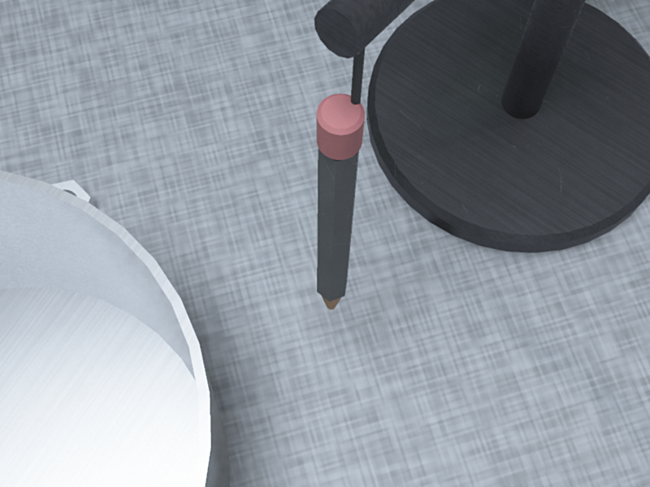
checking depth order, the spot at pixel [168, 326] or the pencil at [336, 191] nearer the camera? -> the pencil at [336, 191]
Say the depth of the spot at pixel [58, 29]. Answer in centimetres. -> 41.8 cm
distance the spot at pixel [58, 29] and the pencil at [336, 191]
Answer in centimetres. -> 24.5 cm
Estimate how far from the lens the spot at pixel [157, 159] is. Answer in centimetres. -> 39.2 cm
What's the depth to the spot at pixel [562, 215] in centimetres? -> 36.8 cm
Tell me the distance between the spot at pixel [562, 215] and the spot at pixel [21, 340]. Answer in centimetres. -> 22.0 cm
